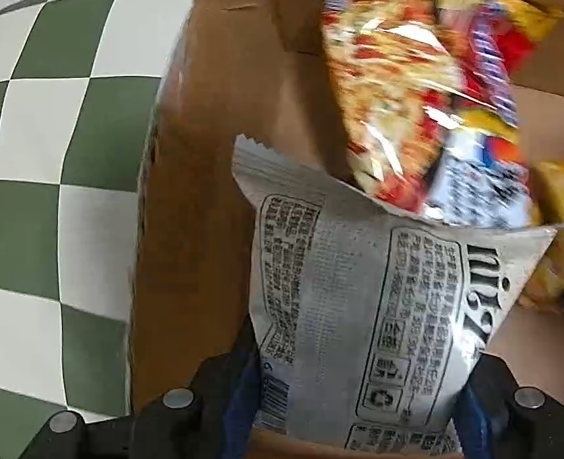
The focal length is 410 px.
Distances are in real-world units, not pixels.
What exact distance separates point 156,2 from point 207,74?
0.141m

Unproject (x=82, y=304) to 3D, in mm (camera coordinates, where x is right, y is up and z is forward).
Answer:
(-122, -45, 223)

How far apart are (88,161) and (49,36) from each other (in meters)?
0.115

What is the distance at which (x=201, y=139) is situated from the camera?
14.8 centimetres

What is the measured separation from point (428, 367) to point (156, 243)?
9.0 cm

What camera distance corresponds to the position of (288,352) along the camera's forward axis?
0.099 m

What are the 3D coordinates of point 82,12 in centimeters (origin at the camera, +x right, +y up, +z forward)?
(-15.2, 15.2, 24.0)

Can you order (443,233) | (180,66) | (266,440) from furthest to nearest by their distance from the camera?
(266,440) > (180,66) > (443,233)

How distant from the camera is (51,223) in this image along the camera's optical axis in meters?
0.225

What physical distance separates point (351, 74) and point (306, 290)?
0.104 m

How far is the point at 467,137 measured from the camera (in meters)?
0.157

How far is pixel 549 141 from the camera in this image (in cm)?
20.0

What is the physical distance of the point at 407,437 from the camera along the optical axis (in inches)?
3.63

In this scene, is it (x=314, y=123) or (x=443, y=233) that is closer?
(x=443, y=233)

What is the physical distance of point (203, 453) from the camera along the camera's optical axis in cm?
6.9

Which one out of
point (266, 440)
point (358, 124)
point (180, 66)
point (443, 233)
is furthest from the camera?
point (266, 440)

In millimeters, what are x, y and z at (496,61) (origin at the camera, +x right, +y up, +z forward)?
(92, 74, 149)

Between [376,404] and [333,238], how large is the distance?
0.043 metres

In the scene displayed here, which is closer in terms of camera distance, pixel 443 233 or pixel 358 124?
pixel 443 233

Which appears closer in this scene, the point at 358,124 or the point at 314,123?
the point at 358,124

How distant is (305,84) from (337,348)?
16.8 cm

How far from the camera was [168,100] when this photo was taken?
0.418 feet

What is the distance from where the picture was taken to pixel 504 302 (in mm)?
84
